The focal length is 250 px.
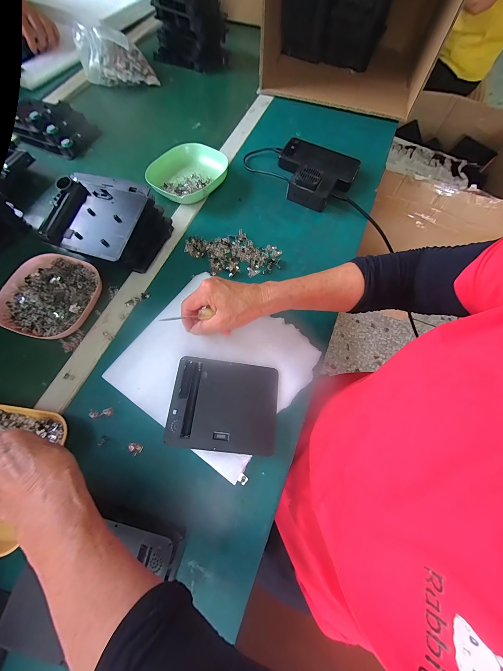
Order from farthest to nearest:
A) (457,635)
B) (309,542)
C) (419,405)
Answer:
(309,542), (419,405), (457,635)

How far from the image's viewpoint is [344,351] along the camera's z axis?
115.4 cm

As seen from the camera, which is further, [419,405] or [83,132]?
[83,132]

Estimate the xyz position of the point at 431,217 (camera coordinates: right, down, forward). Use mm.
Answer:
(545, -358, 765)

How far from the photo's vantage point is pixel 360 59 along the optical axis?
2.035 ft

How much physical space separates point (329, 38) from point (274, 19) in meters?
0.14

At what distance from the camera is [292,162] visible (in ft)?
1.66

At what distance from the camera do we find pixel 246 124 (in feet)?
1.89

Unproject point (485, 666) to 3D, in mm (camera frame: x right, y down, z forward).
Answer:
(118, 166, 127)

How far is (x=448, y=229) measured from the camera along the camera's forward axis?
0.78m

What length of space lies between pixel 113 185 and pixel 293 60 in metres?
0.68

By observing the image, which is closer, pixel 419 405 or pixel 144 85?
pixel 419 405

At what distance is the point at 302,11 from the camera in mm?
582

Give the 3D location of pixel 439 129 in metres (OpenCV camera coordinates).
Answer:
(0.709, -0.777, 0.952)

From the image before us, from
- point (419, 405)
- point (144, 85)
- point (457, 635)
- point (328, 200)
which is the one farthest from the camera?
point (144, 85)

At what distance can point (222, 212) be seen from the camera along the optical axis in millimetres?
474

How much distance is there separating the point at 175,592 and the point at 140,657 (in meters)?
0.04

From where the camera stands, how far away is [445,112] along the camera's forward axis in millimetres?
910

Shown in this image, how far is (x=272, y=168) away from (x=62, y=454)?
0.58 metres

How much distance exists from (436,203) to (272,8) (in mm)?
632

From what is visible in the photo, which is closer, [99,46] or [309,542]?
[309,542]

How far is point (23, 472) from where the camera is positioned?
22.1 cm

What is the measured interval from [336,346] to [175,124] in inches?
38.19
